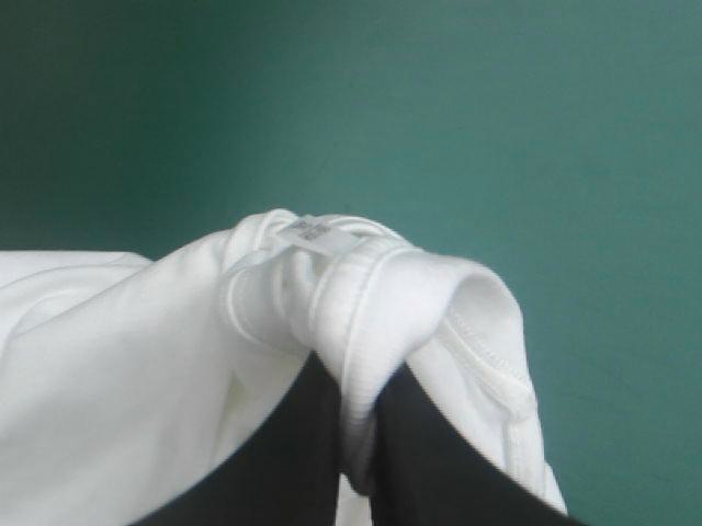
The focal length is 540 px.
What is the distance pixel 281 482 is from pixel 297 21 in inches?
8.96

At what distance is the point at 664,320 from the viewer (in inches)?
9.10

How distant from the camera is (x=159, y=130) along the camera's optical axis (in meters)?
0.242

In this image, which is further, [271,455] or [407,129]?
[407,129]

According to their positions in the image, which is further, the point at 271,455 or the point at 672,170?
the point at 672,170

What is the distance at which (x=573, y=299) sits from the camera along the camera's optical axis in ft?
0.763

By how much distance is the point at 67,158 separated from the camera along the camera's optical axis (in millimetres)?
239

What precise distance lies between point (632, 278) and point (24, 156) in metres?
0.268

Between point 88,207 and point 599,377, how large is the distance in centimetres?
22.8

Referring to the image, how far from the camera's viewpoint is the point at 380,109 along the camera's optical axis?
247 mm

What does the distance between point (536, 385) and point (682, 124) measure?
13.6 cm

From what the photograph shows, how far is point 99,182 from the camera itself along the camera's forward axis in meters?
0.237

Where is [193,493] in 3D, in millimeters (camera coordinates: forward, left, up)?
(65, 19, -31)

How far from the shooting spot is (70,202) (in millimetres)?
235

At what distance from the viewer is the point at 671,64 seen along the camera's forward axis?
0.830 feet

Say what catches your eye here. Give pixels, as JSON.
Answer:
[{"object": "little tag", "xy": [312, 232]}]

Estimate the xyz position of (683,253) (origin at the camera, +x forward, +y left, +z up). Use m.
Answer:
(0.237, -0.145, -0.007)
